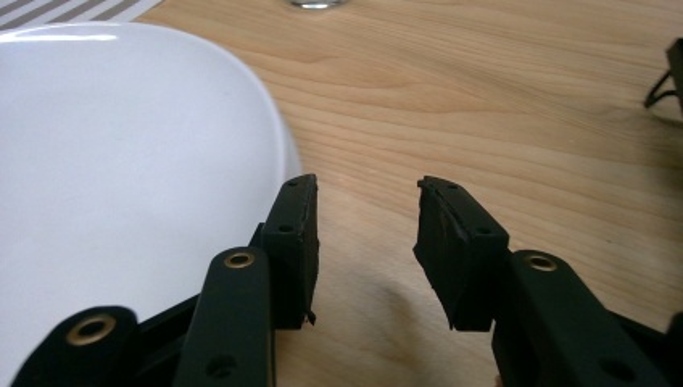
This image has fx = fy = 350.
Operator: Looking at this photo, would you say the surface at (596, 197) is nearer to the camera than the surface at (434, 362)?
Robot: No
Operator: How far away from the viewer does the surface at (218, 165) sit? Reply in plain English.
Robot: Relative to the camera, the surface at (218, 165) sits at a depth of 14.5 cm.
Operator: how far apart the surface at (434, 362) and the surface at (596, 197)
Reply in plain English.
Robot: Between the surface at (434, 362) and the surface at (596, 197), the distance is 9.8 cm.
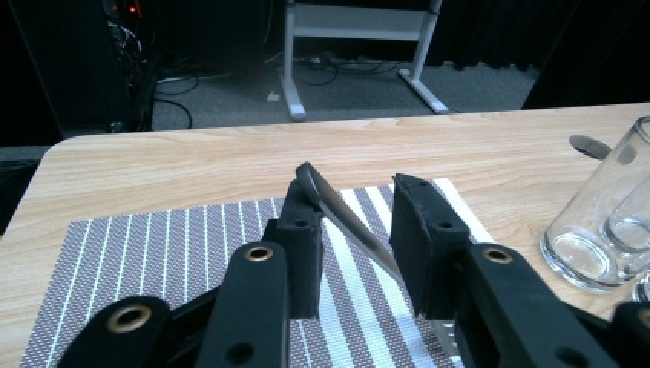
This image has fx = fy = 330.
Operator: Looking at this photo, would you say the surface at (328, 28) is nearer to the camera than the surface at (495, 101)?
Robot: Yes
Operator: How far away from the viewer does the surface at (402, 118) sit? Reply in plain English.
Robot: Relative to the camera, the surface at (402, 118) sits at a depth of 38.1 cm.
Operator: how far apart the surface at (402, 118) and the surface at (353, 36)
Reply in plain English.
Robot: Between the surface at (402, 118) and the surface at (353, 36), the distance is 146.6 cm.
